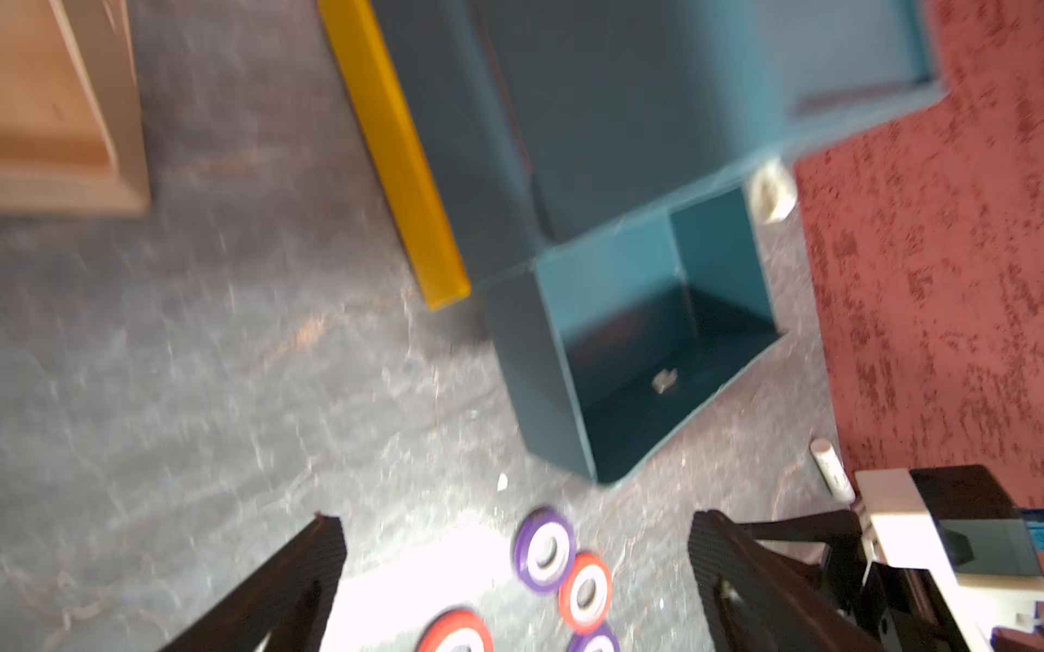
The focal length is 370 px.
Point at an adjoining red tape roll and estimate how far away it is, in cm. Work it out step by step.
Pixel: (458, 630)
Endpoints: (427, 630), (488, 630)
Apparent size = 488 - 427 = 61 px
Physical size: about 4.3 cm
Distance from the camera = focal length * physical size / apparent size = 370 * 4.3 / 61 = 26.1 cm
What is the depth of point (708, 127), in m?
0.081
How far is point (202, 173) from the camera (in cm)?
20.8
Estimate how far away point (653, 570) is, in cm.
35.3
